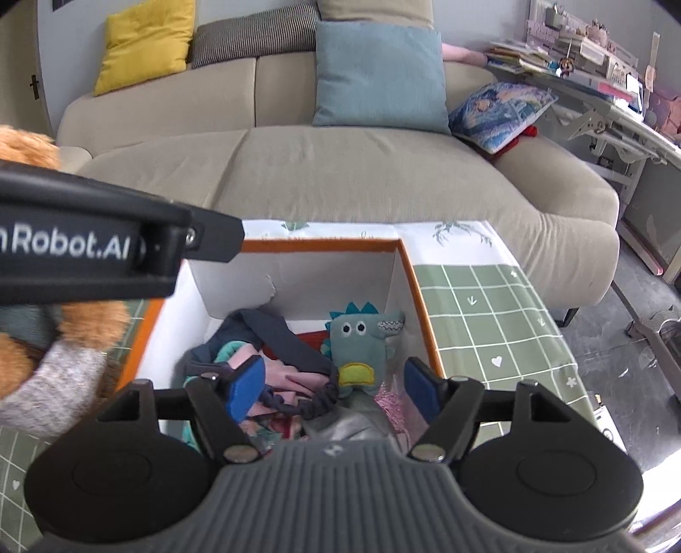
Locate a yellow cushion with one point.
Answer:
[145, 43]

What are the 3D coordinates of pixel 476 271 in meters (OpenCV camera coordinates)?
(0.204, -0.024, 0.433)

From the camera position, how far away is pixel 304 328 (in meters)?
0.347

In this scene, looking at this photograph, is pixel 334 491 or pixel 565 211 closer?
pixel 334 491

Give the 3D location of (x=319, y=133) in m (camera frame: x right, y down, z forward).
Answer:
(-0.044, -0.419, 0.800)

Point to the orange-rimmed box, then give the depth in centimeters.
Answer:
[415,289], 23.9 centimeters

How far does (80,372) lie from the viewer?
6.25 inches

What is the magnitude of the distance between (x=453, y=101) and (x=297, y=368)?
1.083 m

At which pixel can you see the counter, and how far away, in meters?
(490, 323), 0.359 meters

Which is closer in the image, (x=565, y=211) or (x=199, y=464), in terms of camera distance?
(x=199, y=464)

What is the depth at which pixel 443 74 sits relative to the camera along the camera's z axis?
2.815 ft

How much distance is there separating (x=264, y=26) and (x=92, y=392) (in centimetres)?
121.3

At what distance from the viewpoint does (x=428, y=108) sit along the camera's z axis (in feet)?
2.819

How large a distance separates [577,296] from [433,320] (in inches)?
23.80

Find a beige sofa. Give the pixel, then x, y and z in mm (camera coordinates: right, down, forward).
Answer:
(341, 170), at (13, -243, 635)

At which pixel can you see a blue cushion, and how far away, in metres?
(379, 77), 0.820 metres

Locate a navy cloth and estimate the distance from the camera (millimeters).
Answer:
(281, 336), 295 millimeters

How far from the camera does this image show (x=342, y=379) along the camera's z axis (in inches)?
9.91

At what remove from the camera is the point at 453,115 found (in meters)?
0.888

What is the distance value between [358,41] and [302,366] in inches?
39.81

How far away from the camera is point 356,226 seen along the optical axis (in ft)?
1.690

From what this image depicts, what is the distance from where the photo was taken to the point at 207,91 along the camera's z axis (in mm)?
905

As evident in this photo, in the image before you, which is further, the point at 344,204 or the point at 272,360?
the point at 344,204
